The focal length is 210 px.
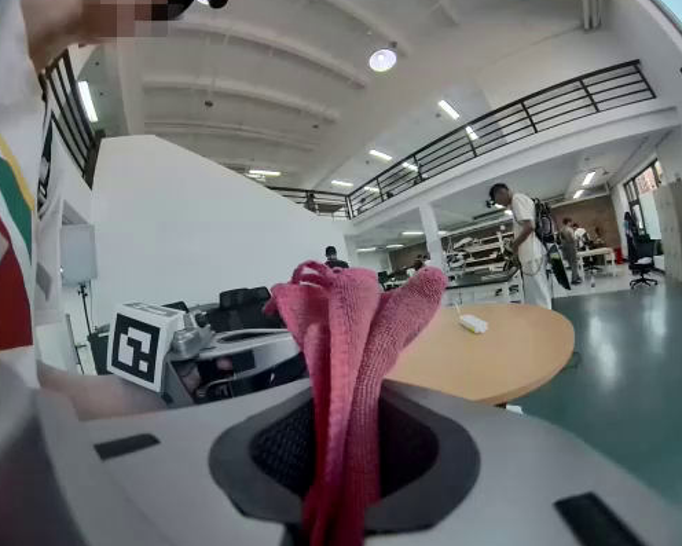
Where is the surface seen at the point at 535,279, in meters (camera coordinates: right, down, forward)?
(1.880, 0.067, 1.556)

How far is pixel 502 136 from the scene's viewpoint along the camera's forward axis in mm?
3053

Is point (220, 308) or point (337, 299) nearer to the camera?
point (337, 299)

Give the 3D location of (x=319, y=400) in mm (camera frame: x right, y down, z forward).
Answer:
(-10, 57, 84)

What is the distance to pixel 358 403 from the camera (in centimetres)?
8.5

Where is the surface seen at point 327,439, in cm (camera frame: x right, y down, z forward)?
(-0.6, 7.4, 7.8)

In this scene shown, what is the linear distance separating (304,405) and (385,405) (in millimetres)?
35

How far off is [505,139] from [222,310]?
548.6 centimetres

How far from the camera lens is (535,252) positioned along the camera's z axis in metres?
1.556

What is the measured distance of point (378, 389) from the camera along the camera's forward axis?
8.9cm

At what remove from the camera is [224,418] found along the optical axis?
0.057 metres

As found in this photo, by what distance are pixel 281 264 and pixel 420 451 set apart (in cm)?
310.7

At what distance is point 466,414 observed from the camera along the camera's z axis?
5.7 cm

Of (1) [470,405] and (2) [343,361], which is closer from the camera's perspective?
(1) [470,405]

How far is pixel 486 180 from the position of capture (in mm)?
3433

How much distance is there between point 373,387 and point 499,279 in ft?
7.635

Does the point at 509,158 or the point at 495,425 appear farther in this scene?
the point at 509,158

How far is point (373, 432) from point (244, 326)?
6.581ft

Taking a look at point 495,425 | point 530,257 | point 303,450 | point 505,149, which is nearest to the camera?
point 495,425

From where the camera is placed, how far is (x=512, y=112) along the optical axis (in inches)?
107.76

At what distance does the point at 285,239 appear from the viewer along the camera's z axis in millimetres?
3201

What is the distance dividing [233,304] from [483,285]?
2.501m

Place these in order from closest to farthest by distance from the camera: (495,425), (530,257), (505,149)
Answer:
(495,425)
(530,257)
(505,149)
